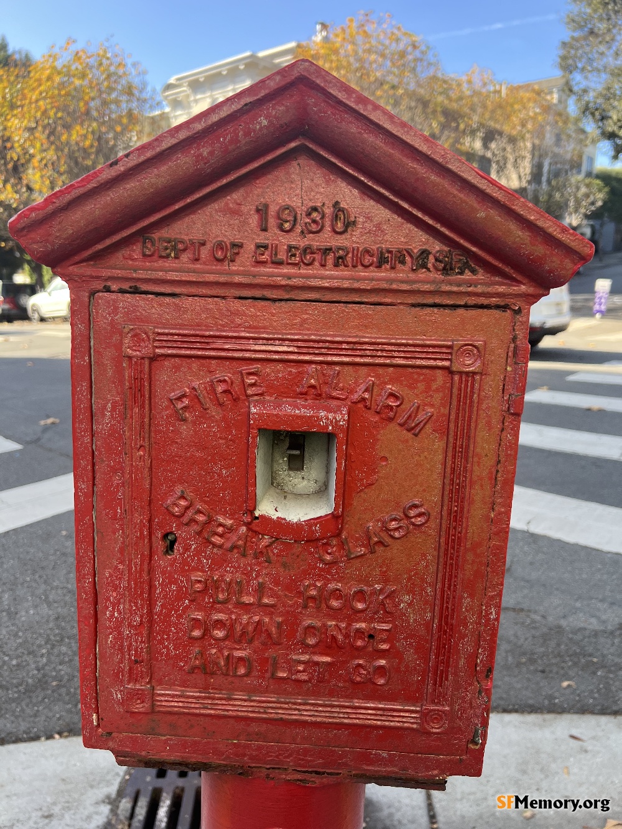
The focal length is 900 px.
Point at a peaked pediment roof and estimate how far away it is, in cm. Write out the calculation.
Location: (320, 127)
Edges: (17, 214), (589, 243)
Span in the image = √((589 - 17)² + (243 - 214)²) = 573 px
Real span ≈ 33.7 cm
Distance from the camera = focal length × real span / span in the image = 900 × 33.7 / 573 = 52.9 cm
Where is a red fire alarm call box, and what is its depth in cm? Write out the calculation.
Location: (295, 433)
Edges: (290, 777), (300, 65)
Span in the image = √((300 - 290)² + (777 - 65)²) = 712 px
Real span ≈ 43.3 cm
Distance from the camera = focal length × real span / span in the image = 900 × 43.3 / 712 = 54.7 cm
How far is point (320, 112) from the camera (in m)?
0.525
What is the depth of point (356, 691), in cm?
56.5
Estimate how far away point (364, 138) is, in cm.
52.7
